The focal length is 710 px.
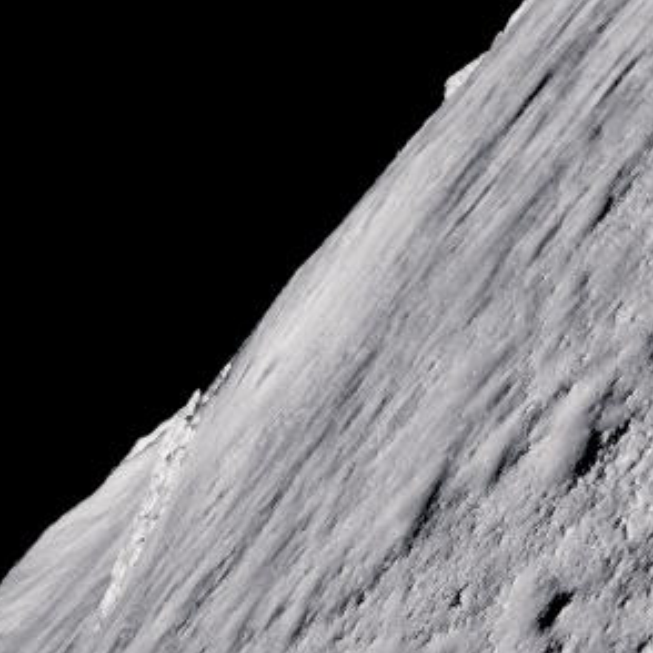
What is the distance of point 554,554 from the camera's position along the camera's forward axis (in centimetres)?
497

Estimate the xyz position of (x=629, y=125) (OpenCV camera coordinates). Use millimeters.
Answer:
(3689, -2339, 10227)

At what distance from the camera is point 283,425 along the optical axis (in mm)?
16865

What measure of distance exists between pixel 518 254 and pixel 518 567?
6.05 meters

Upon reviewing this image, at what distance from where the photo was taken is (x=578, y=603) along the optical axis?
4.41 meters

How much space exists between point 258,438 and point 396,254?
5.64m

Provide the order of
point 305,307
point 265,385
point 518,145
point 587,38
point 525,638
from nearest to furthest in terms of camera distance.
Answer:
point 525,638, point 518,145, point 587,38, point 265,385, point 305,307

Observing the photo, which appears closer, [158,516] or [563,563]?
[563,563]

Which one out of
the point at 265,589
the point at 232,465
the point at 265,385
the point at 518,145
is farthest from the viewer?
the point at 265,385

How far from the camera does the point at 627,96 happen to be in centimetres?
1120

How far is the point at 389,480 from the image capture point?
28.5ft

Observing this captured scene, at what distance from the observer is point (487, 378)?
8.31m

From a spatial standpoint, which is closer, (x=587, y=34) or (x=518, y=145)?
(x=518, y=145)

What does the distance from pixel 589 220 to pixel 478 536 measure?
4.51 metres

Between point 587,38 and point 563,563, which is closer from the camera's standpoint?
point 563,563

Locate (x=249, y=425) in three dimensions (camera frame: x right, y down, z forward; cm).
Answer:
(-221, 286, 1986)

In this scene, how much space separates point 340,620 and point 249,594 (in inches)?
150

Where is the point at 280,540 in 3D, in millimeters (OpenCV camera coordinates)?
(-733, 3445, 10948)

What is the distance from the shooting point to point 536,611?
467 cm

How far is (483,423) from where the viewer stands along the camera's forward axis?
24.8 ft

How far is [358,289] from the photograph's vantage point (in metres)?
19.0

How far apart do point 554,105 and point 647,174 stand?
6881 millimetres

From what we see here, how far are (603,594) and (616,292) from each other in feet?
11.4
